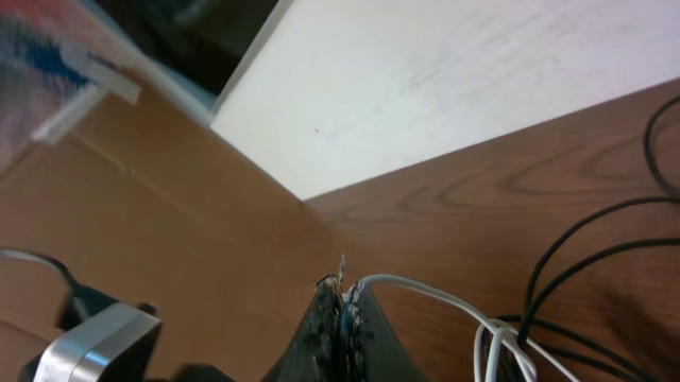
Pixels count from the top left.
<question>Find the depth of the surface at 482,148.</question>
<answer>53.9 cm, roughly.</answer>
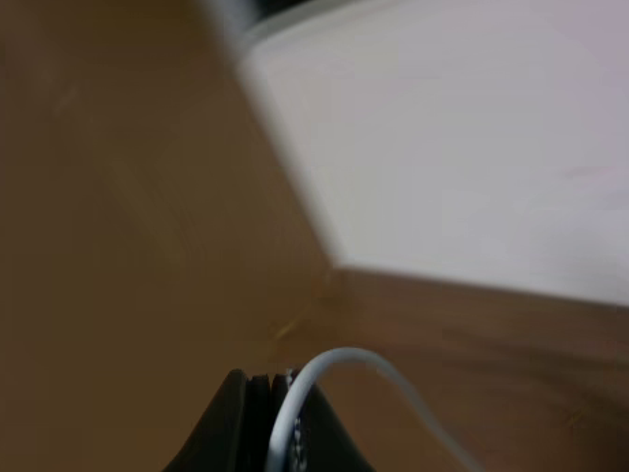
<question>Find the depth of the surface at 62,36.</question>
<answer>40.8 cm, roughly.</answer>
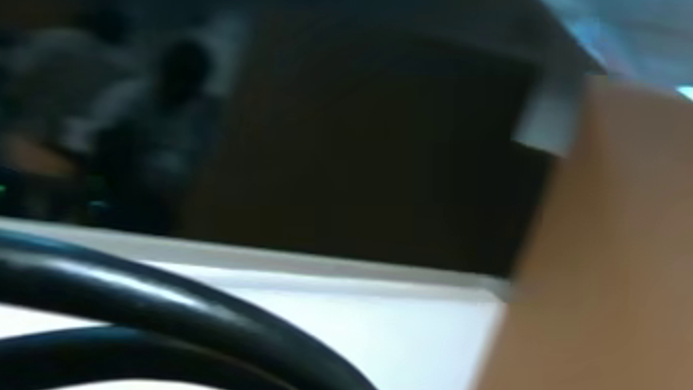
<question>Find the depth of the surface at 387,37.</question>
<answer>84.8 cm, roughly.</answer>
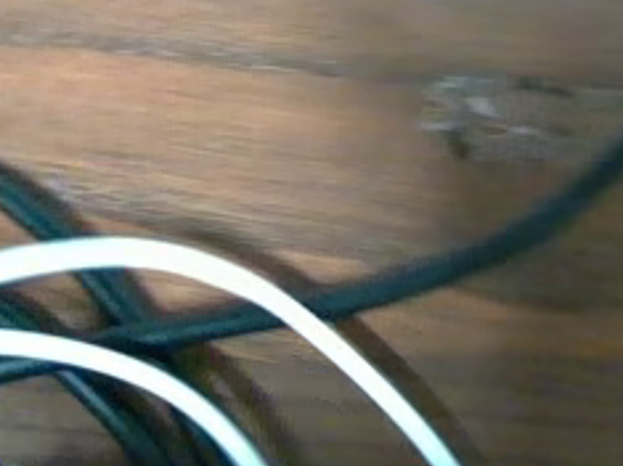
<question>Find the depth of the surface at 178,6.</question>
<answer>14.3 cm, roughly.</answer>
